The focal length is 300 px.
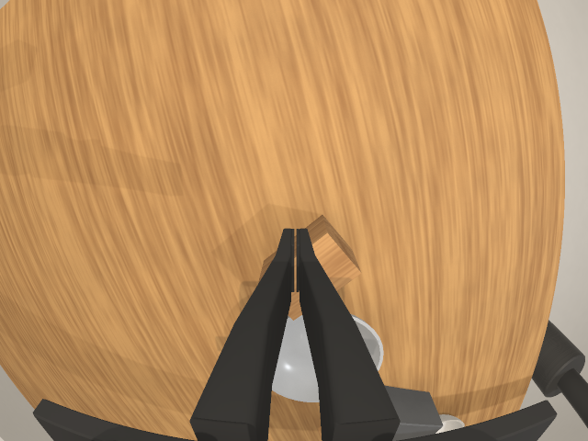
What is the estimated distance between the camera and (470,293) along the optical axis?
10.23 inches

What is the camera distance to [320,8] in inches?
7.41

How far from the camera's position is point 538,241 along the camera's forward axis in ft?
0.796

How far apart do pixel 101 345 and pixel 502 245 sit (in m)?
0.448

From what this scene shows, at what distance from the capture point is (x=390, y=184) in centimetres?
22.9

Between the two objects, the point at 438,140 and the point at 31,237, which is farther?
the point at 31,237

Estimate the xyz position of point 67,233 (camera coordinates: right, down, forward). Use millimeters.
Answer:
(-227, 13, 247)

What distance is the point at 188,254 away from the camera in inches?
9.83

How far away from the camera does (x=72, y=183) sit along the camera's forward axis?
0.758 ft

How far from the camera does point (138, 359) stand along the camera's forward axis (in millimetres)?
293

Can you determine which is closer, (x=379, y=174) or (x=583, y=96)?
(x=379, y=174)

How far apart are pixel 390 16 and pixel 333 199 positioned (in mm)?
152

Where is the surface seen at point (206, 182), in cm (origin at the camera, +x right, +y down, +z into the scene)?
(-6.9, -3.0, 23.1)

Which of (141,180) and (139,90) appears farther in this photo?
(141,180)

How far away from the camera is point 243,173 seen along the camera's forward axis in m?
0.228

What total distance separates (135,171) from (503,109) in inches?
12.48

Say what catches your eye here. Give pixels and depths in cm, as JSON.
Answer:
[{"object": "block", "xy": [414, 412], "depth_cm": 26.3}]

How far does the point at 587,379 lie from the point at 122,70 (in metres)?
2.769
